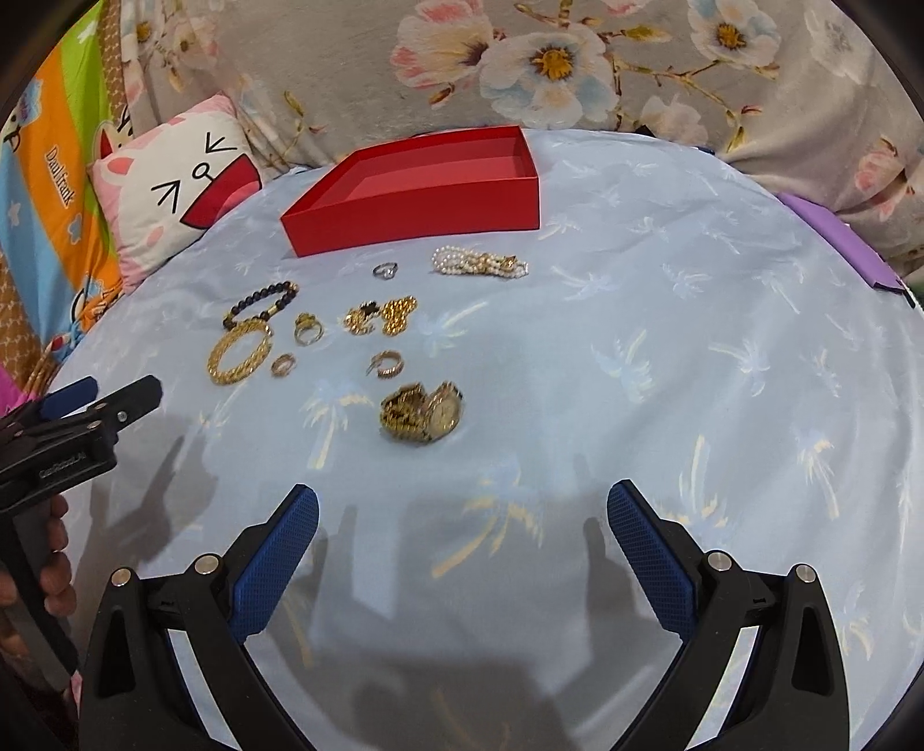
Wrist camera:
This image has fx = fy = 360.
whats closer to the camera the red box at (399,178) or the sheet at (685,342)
It looks like the sheet is nearer.
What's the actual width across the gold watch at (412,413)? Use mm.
38 millimetres wide.
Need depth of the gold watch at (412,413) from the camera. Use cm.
Estimated at 16.0 centimetres.
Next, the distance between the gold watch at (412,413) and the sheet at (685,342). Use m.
0.157 metres or so.
